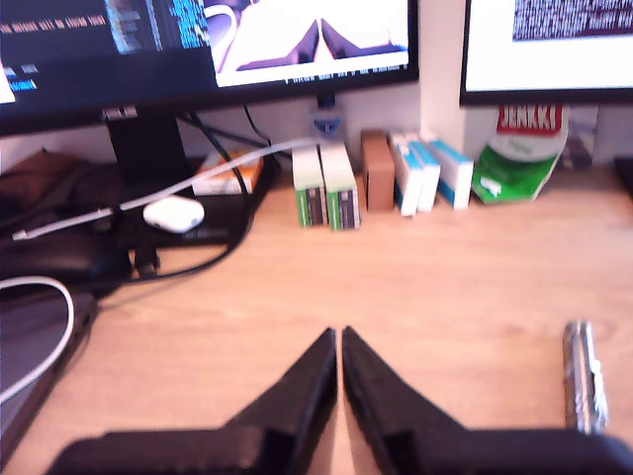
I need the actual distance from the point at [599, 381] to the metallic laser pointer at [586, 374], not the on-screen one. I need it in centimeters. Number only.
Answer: 0.9
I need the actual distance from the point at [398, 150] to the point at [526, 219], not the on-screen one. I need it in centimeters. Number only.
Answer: 16.6
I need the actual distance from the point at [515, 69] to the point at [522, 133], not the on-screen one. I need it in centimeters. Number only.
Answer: 12.6
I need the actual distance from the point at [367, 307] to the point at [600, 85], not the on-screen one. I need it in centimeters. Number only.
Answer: 30.6
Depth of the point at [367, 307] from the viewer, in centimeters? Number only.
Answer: 36.3
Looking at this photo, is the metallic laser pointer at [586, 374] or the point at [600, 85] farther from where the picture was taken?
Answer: point at [600, 85]
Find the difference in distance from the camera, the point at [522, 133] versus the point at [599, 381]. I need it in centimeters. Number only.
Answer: 28.2
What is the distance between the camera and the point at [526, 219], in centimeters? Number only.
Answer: 46.9
